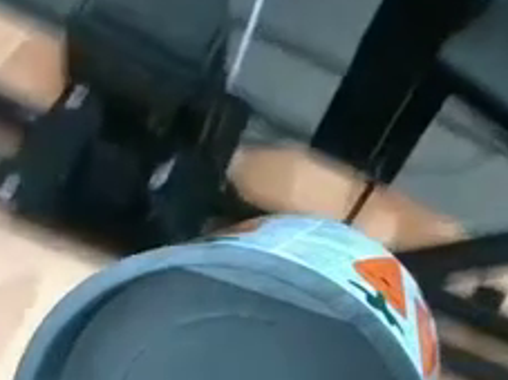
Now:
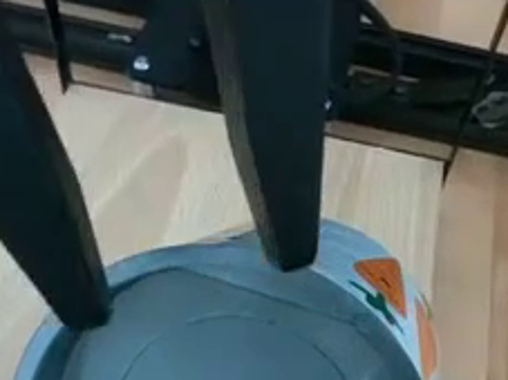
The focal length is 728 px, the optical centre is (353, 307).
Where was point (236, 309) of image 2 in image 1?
moved
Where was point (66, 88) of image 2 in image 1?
out of view
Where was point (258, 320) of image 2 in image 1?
moved
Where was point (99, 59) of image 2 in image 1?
out of view
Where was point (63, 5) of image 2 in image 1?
out of view
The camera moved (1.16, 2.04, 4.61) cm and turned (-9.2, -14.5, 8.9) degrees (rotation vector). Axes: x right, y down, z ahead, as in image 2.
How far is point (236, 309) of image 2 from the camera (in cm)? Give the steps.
Same point in image 1: it moved, so can't triangulate
Depth ≈ 11.3 cm
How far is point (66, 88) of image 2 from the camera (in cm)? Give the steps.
Same point in image 1: out of view, so can't triangulate
Depth ≈ 36.6 cm
